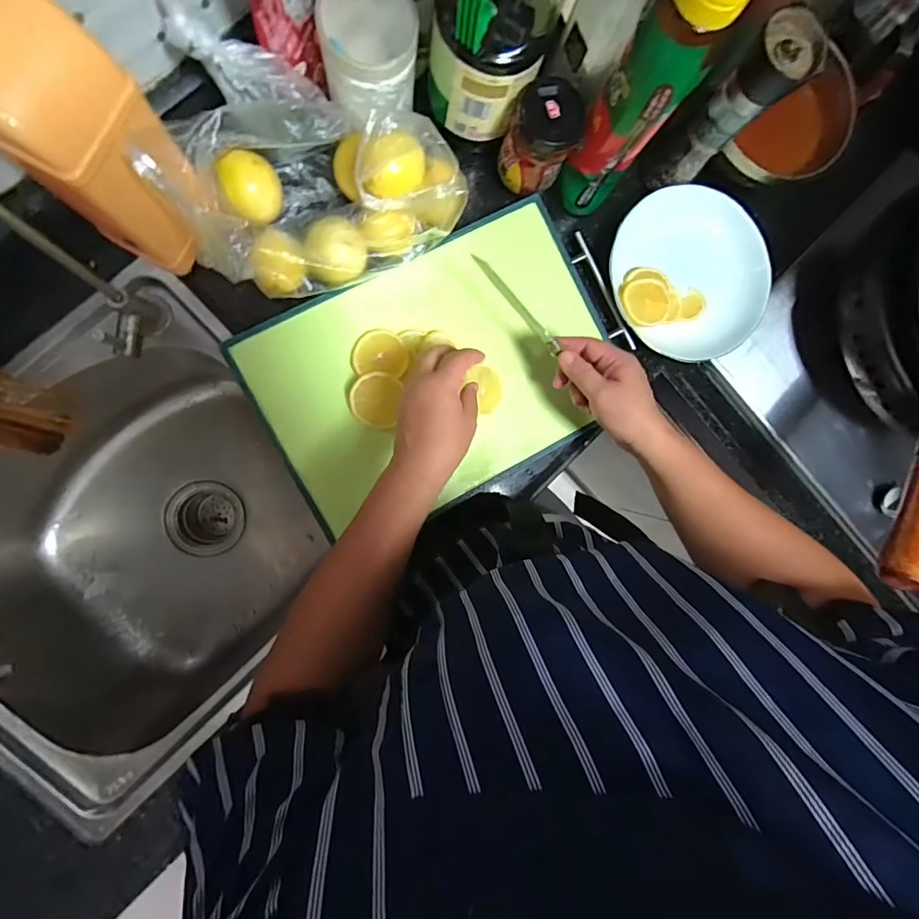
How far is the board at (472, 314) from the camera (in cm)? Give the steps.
Opposite edges: (281, 451), (587, 299)
True size ≈ 36.6 cm
Size in the image = √((587 - 281)² + (451 - 299)²) = 342 px
Focal length ≈ 450 px
Distance from the camera = focal length × true size / size in the image = 450 × 36.6 / 342 = 48.2 cm
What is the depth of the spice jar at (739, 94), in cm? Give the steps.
Opposite edges: (647, 187), (817, 17)
True size ≈ 24.1 cm
Size in the image = √((817 - 647)² + (187 - 17)²) = 240 px
Distance from the camera = focal length × true size / size in the image = 450 × 24.1 / 240 = 45.2 cm
